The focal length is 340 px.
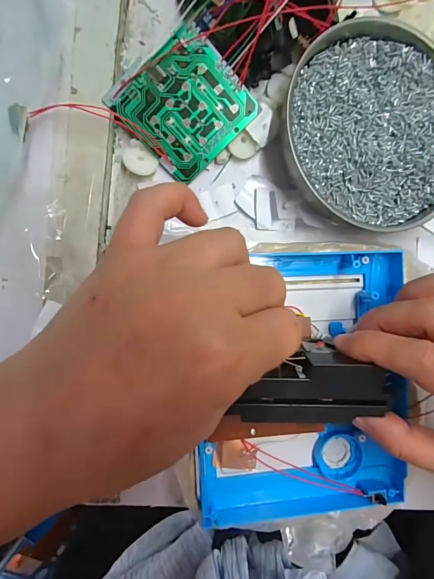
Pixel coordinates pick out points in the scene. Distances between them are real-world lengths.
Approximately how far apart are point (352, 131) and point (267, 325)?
7.47 inches

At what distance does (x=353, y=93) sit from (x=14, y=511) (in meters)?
0.295

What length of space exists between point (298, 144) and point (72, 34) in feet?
0.528

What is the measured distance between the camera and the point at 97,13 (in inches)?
8.53

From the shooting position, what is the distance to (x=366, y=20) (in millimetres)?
229

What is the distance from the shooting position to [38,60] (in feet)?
0.702

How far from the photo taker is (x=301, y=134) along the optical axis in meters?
0.235

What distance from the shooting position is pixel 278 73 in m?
0.241

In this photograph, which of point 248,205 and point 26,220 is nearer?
point 26,220

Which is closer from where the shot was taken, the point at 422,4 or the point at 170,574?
the point at 422,4

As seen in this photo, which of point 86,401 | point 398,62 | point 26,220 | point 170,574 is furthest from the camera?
point 170,574

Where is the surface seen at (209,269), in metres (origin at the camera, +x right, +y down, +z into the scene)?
(-0.003, -0.008, 0.129)

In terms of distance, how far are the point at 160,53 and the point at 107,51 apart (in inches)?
1.41

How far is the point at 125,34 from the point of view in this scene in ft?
0.752

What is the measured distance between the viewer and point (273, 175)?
24.9 cm

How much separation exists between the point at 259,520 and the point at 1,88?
31.2cm

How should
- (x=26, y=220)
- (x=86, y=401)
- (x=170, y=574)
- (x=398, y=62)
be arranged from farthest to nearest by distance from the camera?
1. (x=170, y=574)
2. (x=398, y=62)
3. (x=26, y=220)
4. (x=86, y=401)

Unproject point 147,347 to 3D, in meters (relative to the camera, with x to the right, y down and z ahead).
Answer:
(-0.022, 0.018, 0.109)

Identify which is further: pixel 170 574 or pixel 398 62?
pixel 170 574

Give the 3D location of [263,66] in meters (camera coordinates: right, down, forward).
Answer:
(0.030, -0.145, 0.223)

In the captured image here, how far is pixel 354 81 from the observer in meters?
0.240

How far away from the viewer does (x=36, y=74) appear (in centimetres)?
21.4

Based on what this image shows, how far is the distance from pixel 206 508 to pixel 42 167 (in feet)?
0.765
